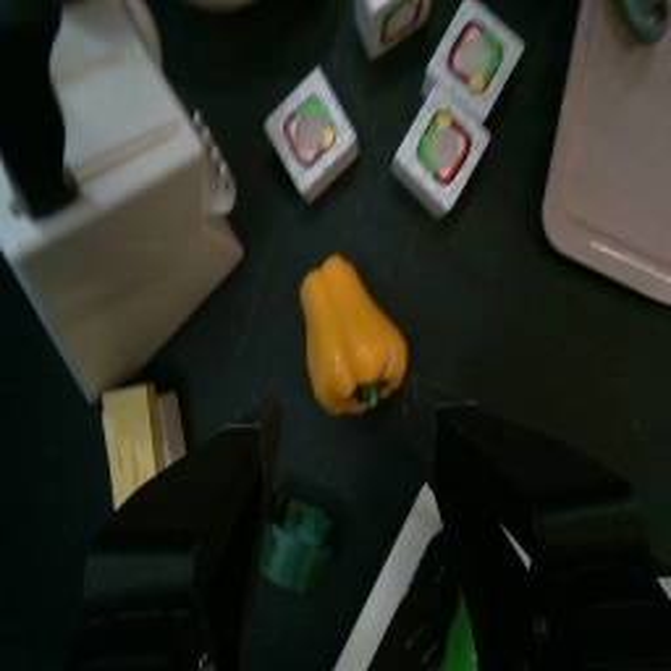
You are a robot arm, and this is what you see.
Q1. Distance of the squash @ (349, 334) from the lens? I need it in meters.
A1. 0.198 m from the camera.

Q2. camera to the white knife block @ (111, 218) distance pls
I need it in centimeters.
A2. I'd say 13.5 cm.

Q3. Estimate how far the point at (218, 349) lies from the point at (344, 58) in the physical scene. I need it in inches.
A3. Somewhere around 5.8 in.

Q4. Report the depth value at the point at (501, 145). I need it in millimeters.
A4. About 228 mm.

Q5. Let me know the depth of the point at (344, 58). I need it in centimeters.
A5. 23.4 cm.

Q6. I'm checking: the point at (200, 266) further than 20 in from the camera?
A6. No

